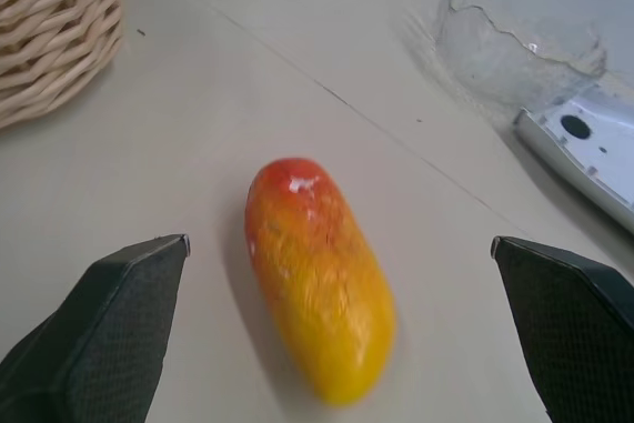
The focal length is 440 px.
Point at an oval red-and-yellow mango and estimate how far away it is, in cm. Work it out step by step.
Location: (320, 277)
Opposite edges: (263, 167), (373, 387)
Apparent span = sqrt((373 - 263)^2 + (387 - 167)^2) = 246 px
True span: about 11.1 cm
Depth = focal length * true span / apparent span = 440 * 11.1 / 246 = 19.9 cm
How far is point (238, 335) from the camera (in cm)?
19.9
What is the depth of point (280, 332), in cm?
18.5
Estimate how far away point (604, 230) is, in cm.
31.7
